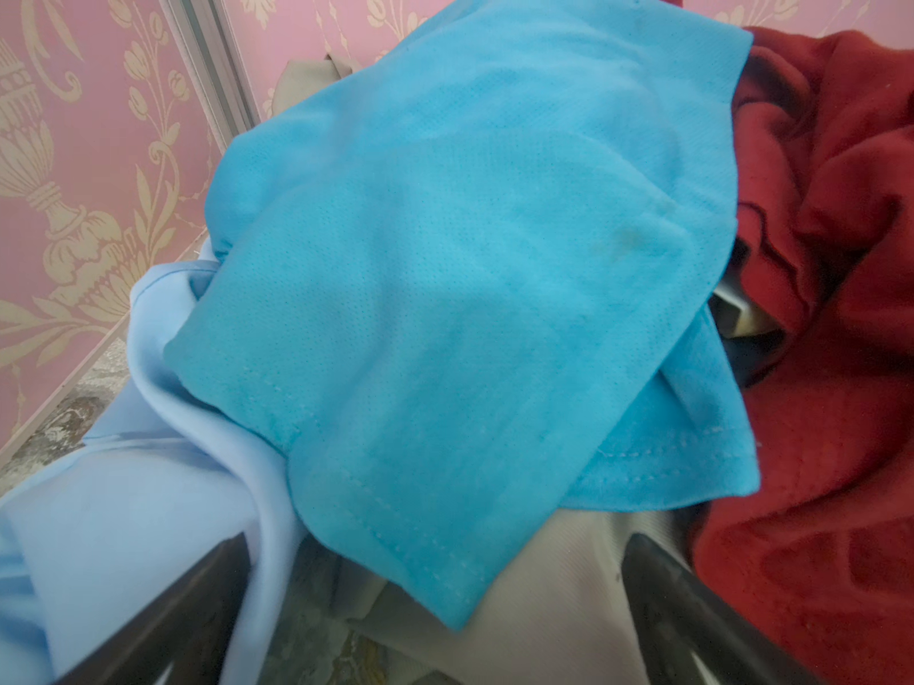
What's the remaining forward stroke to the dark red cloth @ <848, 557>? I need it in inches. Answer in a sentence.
Looking down the gripper's axis, the fingertips are behind the dark red cloth @ <848, 557> by 0.5 in.
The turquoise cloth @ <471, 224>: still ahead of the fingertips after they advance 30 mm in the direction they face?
Yes.
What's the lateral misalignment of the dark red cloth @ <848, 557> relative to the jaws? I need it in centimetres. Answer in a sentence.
The left/right displacement of the dark red cloth @ <848, 557> relative to the tool tip is 12.6 cm to the right.
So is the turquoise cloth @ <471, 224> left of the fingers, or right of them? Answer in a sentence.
Relative to the gripper, the turquoise cloth @ <471, 224> is on the right.
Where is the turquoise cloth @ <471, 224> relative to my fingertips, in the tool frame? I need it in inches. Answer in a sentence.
Measured from the fingertips in the gripper's own frame, the turquoise cloth @ <471, 224> lies 0.5 in to the right, 2.6 in up and 2.0 in forward.
